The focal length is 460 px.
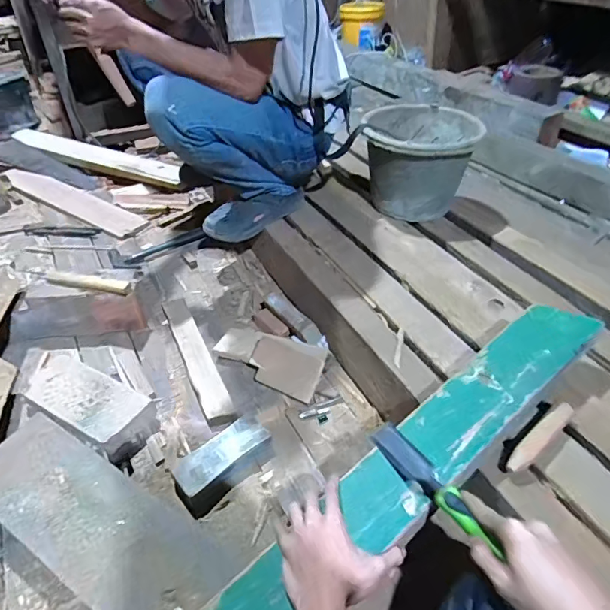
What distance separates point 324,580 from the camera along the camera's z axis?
47.1 centimetres

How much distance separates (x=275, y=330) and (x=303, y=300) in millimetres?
104

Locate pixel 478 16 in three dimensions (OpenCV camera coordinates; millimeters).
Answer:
(865, -1437, 2292)

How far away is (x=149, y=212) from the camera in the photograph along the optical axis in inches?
58.09

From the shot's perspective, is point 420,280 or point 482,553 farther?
point 420,280

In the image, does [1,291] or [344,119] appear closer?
[1,291]

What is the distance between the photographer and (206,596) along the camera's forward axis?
578 millimetres

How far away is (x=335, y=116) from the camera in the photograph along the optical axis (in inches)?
42.28

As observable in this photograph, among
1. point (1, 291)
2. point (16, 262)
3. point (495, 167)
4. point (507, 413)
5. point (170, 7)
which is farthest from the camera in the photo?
point (495, 167)

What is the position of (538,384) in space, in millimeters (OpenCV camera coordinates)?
(334, 114, 660)

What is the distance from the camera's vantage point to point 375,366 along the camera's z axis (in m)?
0.82

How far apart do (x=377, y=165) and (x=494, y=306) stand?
45.4 centimetres

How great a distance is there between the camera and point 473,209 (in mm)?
1191

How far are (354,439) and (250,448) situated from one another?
7.36 inches

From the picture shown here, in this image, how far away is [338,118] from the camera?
3.553ft

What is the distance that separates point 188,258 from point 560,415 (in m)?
0.97

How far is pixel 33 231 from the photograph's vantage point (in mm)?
1422

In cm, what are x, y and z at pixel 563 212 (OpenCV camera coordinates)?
(79.6, -28.4, 142.2)

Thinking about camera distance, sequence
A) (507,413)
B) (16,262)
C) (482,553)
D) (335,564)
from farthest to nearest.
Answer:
(16,262) > (507,413) > (335,564) > (482,553)

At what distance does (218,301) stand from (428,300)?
51.9 cm

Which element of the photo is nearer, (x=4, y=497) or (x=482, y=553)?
(x=482, y=553)

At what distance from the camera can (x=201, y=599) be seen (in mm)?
576

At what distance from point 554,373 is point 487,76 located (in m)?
2.04
